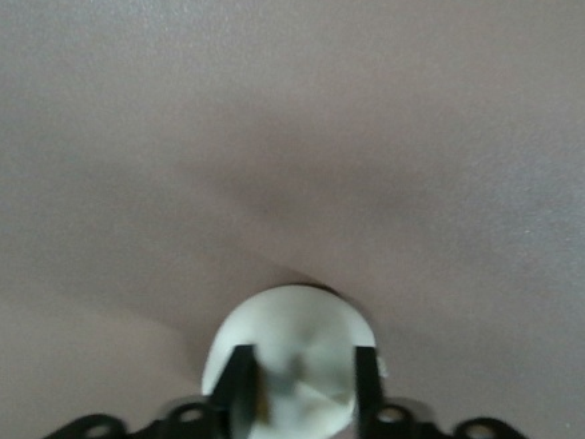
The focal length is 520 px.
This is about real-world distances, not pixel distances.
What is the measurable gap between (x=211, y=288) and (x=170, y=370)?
0.117 ft

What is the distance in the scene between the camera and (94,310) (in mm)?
190

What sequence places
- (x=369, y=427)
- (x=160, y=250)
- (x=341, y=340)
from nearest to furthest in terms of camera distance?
(x=369, y=427)
(x=341, y=340)
(x=160, y=250)

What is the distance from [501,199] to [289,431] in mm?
104

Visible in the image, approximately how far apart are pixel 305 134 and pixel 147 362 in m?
0.101

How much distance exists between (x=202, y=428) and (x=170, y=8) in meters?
0.122

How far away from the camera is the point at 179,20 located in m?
0.163

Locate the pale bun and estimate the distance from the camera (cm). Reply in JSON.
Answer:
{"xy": [290, 342], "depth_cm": 15.7}

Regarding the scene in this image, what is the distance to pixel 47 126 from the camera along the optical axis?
173mm

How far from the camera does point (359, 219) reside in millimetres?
179

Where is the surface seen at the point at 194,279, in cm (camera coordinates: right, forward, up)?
(-3.4, 18.6, -2.1)

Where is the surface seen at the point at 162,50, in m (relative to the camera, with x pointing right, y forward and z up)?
(-0.041, 0.166, 0.054)

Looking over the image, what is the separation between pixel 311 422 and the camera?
151mm

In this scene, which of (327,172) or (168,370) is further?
(168,370)

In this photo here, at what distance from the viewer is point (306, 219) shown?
179 millimetres

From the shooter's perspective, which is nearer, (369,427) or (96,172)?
(369,427)

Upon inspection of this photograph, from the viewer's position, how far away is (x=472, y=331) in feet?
0.622

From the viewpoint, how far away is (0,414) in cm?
20.1
